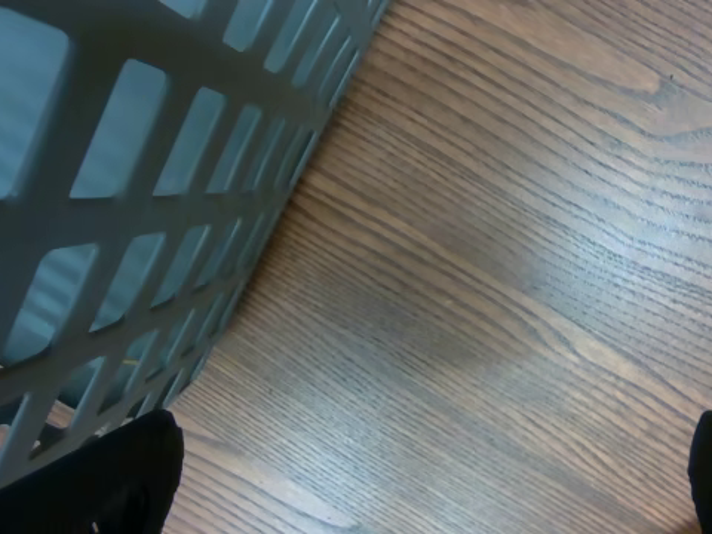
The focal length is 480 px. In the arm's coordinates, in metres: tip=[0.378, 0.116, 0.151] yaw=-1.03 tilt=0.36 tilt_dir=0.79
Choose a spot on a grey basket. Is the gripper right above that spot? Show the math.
Grey basket: pixel (138, 267)
Spot straight below the gripper: (456, 300)
Offset right in the image ≈ -0.077 m
Offset up in the image ≈ 0.030 m
Image right, in the arm's axes = (cos(yaw), sin(yaw)) = (cos(-1.03), sin(-1.03)) = (0.515, -0.857)
Image up, in the arm's axes = (-sin(yaw), cos(yaw)) = (0.857, 0.515)
Move = offset right × image right + offset up × image up = -0.077 × (0.515, -0.857) + 0.030 × (0.857, 0.515) = (-0.014, 0.081) m
Target = tip + move = (0.378, 0.116) + (-0.014, 0.081) = (0.364, 0.197) m
Length of the move = √((-0.014)² + 0.081²) = 0.082 m
Lined up (within 0.02 m)? 0.082 ≥ 0.02, so no
